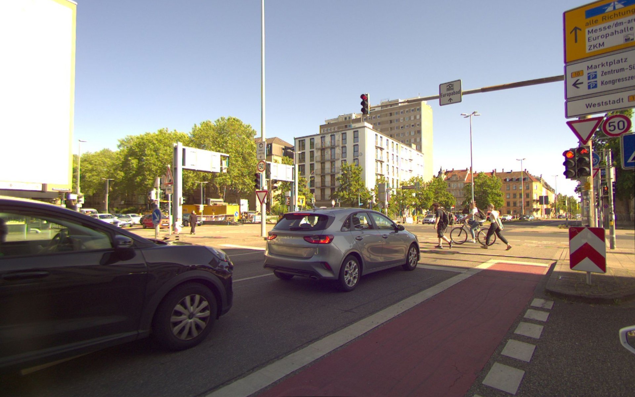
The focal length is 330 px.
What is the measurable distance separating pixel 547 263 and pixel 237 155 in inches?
2379

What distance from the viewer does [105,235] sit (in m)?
3.00

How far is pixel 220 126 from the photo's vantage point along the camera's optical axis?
6646 centimetres

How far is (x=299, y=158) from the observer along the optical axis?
7492 cm

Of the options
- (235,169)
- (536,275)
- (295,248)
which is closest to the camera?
(295,248)

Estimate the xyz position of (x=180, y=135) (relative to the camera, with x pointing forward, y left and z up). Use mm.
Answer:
(78956, 33893, 15322)

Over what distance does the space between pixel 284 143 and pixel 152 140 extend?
30.2 m

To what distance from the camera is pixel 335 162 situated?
69190 mm

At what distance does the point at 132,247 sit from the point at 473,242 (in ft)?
44.2

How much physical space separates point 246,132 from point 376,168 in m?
29.1

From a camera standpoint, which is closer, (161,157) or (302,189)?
(302,189)

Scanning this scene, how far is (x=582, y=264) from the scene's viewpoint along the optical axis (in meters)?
5.79

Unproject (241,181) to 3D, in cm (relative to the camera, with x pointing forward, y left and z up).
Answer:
(7705, 1864, 448)

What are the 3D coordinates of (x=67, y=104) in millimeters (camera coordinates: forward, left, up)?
(26272, 20344, 7469)

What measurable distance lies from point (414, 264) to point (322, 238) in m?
3.89

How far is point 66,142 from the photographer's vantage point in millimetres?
26219

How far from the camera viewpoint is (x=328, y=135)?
70.5 meters

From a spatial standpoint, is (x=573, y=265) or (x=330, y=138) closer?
(x=573, y=265)

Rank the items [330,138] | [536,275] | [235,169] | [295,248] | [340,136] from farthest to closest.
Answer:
[330,138]
[340,136]
[235,169]
[536,275]
[295,248]

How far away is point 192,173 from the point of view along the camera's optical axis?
6298cm

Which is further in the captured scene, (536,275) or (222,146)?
(222,146)

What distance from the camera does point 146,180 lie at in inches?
2903

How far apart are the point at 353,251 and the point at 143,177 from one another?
3243 inches
